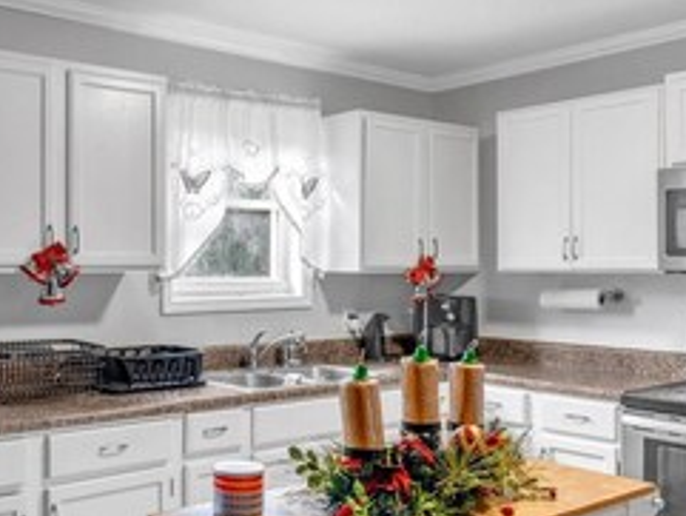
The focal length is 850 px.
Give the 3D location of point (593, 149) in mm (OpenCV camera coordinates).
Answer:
(1119, -499, 4212)

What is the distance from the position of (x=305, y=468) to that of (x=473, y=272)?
3.25 m

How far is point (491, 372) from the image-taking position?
435 centimetres

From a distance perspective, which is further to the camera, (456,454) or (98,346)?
(98,346)

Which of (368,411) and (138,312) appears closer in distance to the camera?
(368,411)

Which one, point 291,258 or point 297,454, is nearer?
point 297,454

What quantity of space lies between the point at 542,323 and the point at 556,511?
111 inches

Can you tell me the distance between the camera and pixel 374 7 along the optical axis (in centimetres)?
374

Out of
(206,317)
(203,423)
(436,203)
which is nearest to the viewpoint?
(203,423)

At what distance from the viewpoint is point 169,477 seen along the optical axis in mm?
3037

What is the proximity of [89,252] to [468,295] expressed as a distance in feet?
8.18

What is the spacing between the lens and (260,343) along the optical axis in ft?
13.3

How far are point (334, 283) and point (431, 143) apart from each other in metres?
0.90

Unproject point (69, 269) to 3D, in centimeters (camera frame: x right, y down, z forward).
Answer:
(-104, 4, 309)

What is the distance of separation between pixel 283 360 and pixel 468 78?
6.54ft

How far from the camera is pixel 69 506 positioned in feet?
9.01

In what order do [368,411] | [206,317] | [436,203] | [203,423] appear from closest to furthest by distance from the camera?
[368,411]
[203,423]
[206,317]
[436,203]

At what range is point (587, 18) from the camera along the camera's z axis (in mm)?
4060

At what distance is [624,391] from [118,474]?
81.3 inches

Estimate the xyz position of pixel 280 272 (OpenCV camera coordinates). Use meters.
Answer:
(-0.34, 0.08, 4.37)

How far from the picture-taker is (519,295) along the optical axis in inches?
190

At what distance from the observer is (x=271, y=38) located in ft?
13.6

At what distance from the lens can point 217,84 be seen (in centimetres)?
404
